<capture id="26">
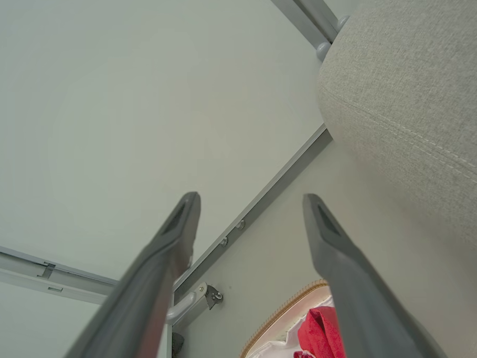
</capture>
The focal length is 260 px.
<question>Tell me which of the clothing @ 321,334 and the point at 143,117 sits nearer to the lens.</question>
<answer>The clothing @ 321,334.</answer>
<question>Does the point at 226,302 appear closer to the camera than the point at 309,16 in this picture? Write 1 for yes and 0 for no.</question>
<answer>0</answer>
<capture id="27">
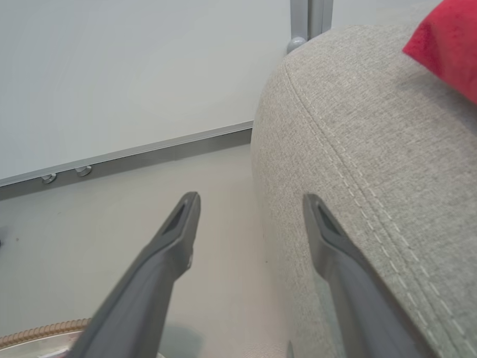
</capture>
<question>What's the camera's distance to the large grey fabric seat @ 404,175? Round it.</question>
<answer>0.11 m.</answer>
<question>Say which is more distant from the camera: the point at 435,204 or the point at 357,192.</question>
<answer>The point at 357,192.</answer>
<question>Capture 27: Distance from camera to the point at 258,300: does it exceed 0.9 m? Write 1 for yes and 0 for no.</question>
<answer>0</answer>
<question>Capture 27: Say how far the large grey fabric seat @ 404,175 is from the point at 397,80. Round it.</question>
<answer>0.06 m.</answer>
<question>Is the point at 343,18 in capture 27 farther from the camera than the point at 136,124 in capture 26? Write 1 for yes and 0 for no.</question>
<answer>0</answer>
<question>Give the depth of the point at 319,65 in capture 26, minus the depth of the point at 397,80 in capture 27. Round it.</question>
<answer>0.48 m.</answer>
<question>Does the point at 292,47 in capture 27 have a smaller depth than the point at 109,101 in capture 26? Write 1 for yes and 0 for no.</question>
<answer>1</answer>
